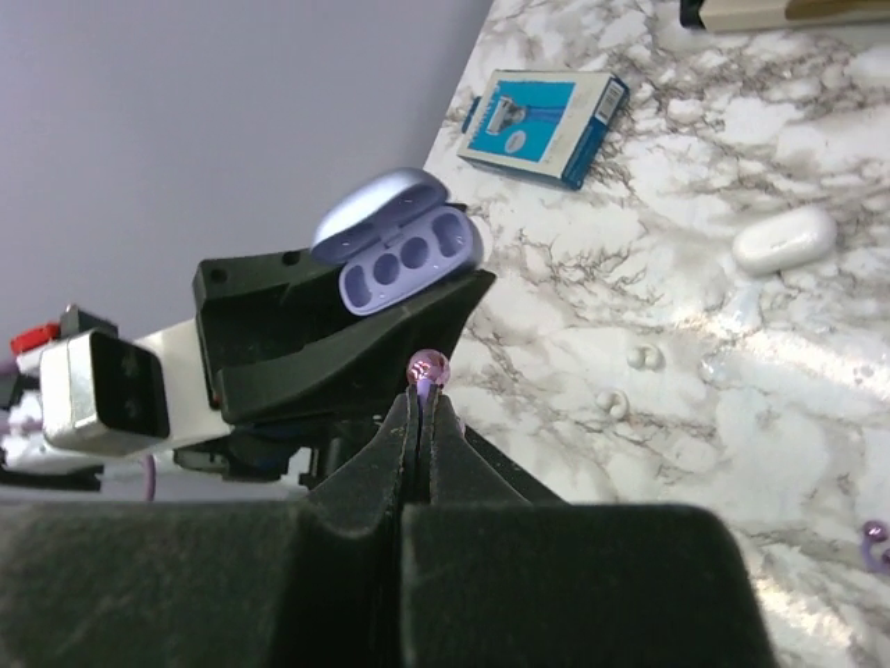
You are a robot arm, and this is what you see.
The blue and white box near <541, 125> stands 1.3 inches high.
